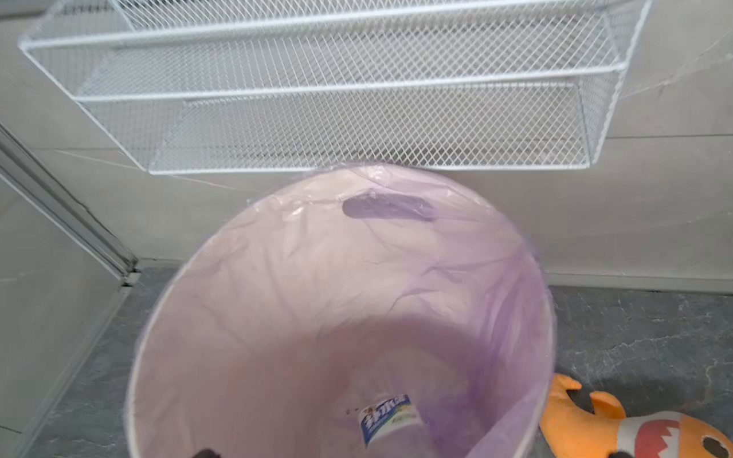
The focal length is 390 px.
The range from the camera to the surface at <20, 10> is 43 centimetres.
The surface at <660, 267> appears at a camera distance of 51 centimetres.
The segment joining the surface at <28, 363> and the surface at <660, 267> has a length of 98 centimetres.
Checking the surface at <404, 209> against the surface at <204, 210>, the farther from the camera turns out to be the surface at <204, 210>.
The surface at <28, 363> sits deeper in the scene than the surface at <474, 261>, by 35 centimetres.
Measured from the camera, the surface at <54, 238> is 71 centimetres away.
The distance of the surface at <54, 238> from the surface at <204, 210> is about 26 centimetres.
